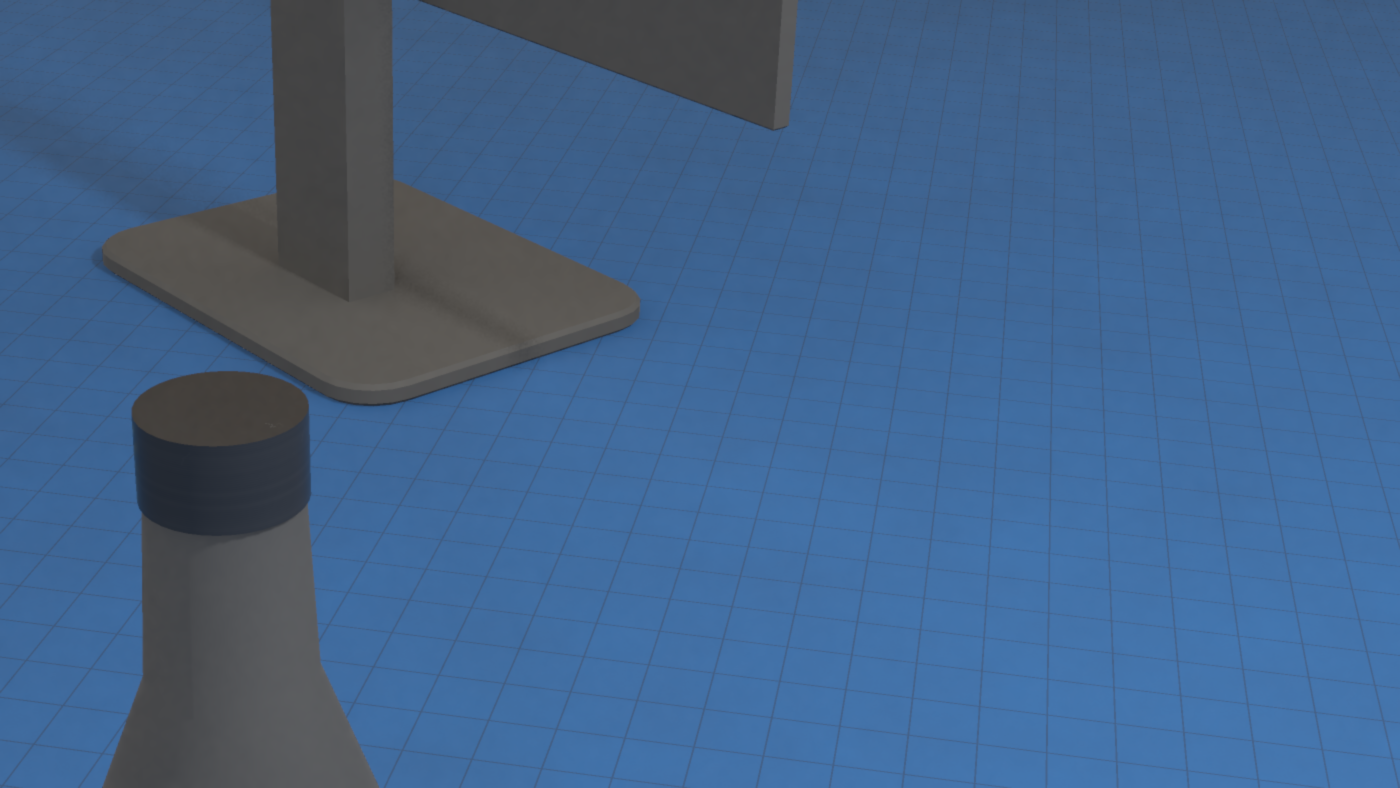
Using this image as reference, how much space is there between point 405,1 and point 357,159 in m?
0.54

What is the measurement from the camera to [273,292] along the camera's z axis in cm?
98.8

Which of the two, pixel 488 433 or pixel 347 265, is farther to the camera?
pixel 347 265

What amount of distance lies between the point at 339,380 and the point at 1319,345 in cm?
45.1

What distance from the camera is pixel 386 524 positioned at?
2.692 feet

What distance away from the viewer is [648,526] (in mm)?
830

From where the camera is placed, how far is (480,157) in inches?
47.13

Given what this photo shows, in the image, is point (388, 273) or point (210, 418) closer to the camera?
point (210, 418)

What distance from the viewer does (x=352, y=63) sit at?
938mm

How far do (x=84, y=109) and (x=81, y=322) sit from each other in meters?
0.30

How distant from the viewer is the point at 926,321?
102.3cm

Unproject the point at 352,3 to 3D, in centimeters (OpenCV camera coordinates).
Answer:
(-14.6, -16.5, 92.8)

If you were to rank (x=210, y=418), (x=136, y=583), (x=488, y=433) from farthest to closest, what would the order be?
(x=488, y=433), (x=136, y=583), (x=210, y=418)

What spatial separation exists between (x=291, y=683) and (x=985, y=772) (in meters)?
0.35

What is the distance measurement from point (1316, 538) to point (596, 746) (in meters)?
0.32

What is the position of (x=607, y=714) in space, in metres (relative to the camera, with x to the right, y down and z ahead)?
(-0.030, 0.104, 0.714)

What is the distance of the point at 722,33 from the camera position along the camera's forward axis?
0.80 meters

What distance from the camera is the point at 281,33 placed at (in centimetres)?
96.5

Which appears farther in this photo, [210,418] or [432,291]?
[432,291]

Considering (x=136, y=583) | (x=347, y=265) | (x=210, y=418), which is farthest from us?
(x=347, y=265)

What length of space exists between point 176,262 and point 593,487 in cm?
27.3

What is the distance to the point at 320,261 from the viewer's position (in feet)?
3.25

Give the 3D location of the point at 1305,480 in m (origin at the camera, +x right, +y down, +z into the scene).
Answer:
(0.246, 0.035, 0.894)
